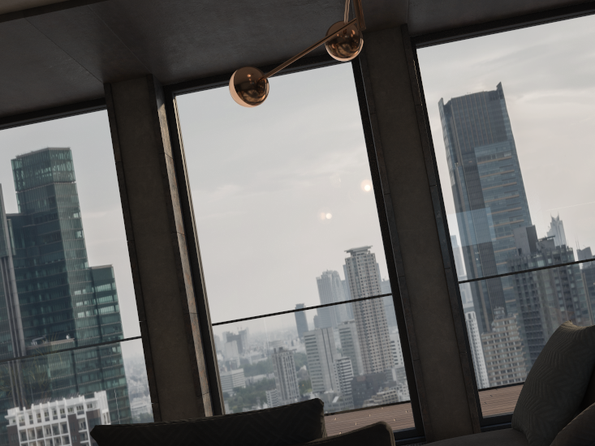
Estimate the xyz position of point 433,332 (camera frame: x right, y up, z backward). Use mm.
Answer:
(967, -773, -5001)

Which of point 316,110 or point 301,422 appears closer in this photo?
point 301,422

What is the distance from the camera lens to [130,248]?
5.33 meters

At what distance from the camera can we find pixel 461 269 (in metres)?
5.30

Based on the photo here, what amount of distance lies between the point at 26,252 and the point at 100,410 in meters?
1.38

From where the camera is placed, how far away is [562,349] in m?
2.51

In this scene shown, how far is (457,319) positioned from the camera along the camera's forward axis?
4962 millimetres

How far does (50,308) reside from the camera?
566cm

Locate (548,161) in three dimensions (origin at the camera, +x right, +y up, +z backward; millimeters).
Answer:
(1872, 457, -5326)

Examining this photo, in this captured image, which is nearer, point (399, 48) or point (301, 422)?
point (301, 422)

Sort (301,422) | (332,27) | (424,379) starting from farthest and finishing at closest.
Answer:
(424,379), (332,27), (301,422)

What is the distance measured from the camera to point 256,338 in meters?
5.42

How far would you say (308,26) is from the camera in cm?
510

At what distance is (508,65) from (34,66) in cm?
340

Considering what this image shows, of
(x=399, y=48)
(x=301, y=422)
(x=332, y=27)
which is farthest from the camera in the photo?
(x=399, y=48)

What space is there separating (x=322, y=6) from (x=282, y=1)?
0.30 meters

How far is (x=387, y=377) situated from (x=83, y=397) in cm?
235

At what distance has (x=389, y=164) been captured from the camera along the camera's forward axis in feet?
17.1

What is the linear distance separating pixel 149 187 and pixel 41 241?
1054 mm

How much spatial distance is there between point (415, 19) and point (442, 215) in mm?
1424

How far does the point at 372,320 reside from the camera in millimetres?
5330

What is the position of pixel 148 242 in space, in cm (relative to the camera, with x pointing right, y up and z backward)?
(-109, -15, -535)
